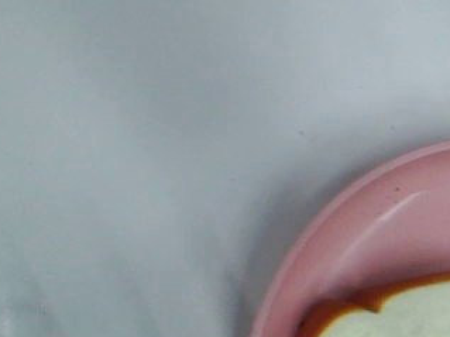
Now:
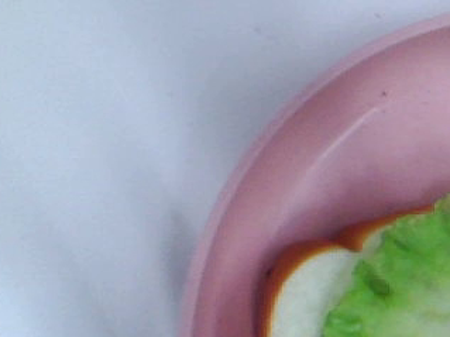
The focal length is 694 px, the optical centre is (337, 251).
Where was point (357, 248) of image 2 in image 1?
[377, 311]
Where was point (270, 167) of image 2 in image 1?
[312, 245]
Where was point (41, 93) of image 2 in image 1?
[130, 176]
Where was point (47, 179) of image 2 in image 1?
[130, 244]
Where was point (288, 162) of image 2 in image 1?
[324, 241]
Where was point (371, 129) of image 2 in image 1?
[385, 216]
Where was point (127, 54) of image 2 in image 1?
[199, 148]
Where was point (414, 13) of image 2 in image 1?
[418, 127]
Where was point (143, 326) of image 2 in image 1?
out of view
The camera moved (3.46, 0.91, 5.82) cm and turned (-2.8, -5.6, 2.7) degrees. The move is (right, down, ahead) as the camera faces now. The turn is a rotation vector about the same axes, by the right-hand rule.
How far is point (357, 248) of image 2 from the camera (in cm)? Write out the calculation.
Match in image 1: (377, 311)
Lens distortion: small
Corrected for the turn = (377, 311) rotated by (2.8, 5.6, -2.7) degrees = (447, 274)
Disparity in x = 447 - 357 = 90 px
Pixels from centre = 447 - 337 = 110 px
Depth = (focal length * move right - pixels from centre * move ahead) / disparity = (694 * 3.46 - 110 * 5.82) / 90 = (2401.24 - 640.2) / 90 = 1761.04 / 90 = 19.6 cm
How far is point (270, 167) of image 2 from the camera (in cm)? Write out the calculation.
Match in image 1: (312, 245)
Lens distortion: small
Corrected for the turn = (312, 245) rotated by (2.8, 5.6, -2.7) degrees = (379, 211)
Disparity in x = 379 - 270 = 109 px
Pixels from centre = 379 - 337 = 42 px
Depth = (focal length * move right - pixels from centre * move ahead) / disparity = (694 * 3.46 - 42 * 5.82) / 109 = (2401.24 - 244.44) / 109 = 2156.8 / 109 = 19.8 cm
